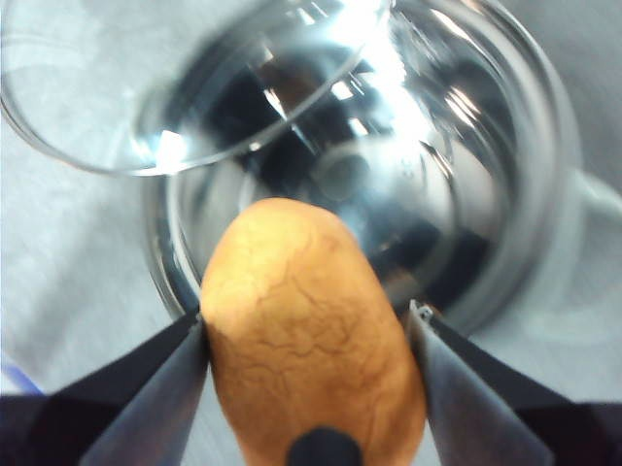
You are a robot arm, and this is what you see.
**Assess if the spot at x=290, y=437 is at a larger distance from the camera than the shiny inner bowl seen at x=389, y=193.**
no

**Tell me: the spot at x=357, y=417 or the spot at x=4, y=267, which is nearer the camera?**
the spot at x=357, y=417

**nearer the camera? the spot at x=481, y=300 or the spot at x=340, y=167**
the spot at x=481, y=300

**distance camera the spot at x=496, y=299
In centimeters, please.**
around 20.5 centimetres

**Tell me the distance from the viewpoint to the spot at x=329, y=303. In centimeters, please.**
around 10.1 centimetres

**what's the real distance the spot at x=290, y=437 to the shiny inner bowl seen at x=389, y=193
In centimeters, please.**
around 26.0 centimetres

